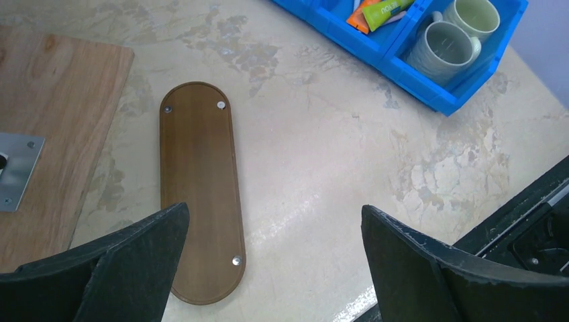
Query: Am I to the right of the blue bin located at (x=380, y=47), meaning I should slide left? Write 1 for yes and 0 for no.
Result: 0
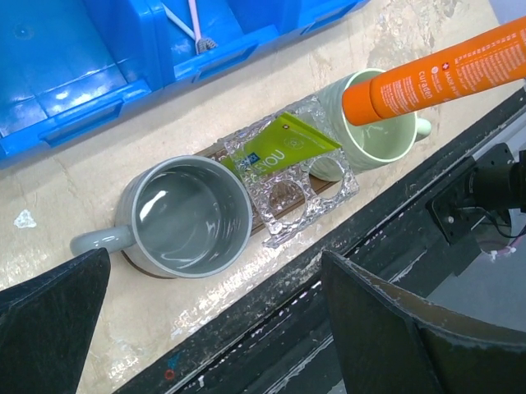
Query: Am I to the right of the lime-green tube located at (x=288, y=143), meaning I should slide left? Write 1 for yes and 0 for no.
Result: 0
